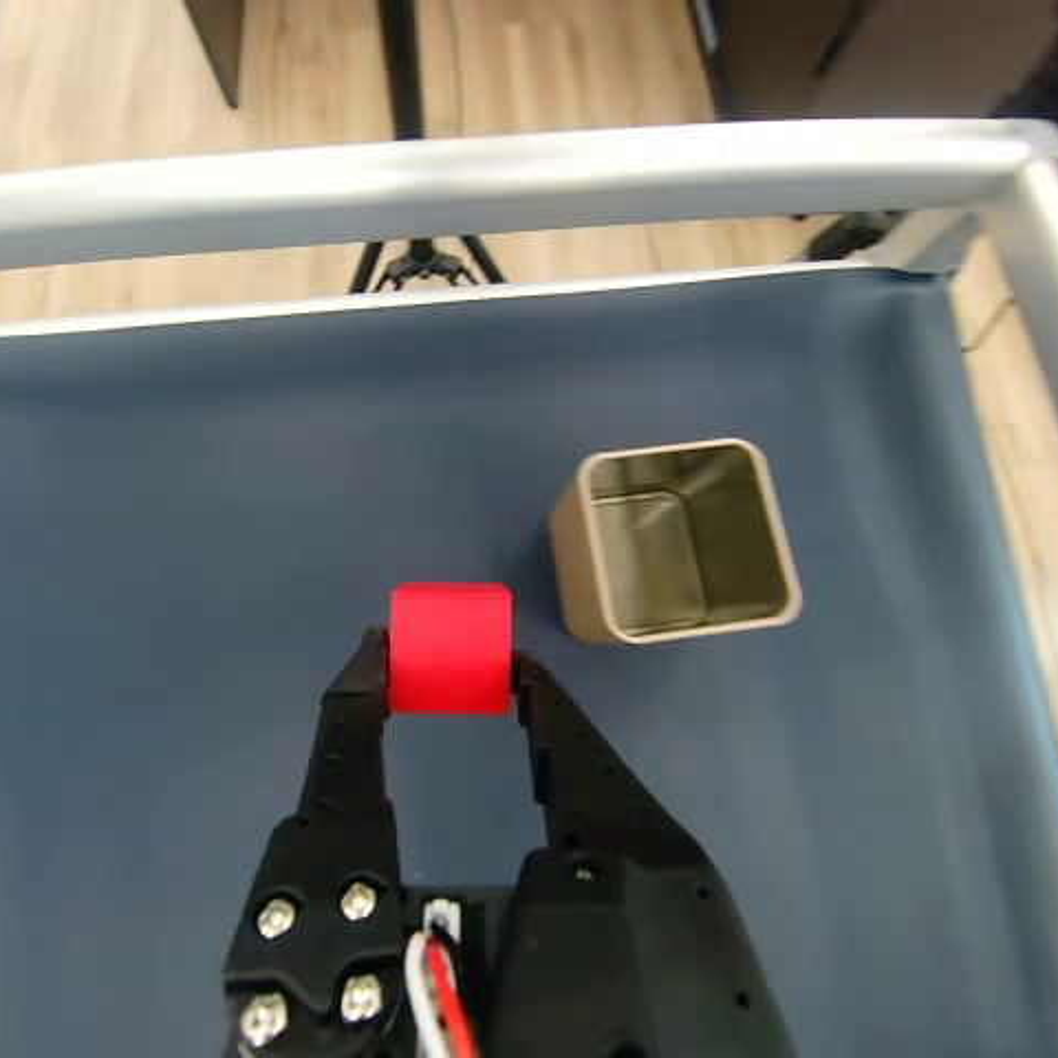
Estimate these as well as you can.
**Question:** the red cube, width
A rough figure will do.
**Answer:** 32 mm.

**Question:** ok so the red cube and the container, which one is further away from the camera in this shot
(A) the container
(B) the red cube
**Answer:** (A)

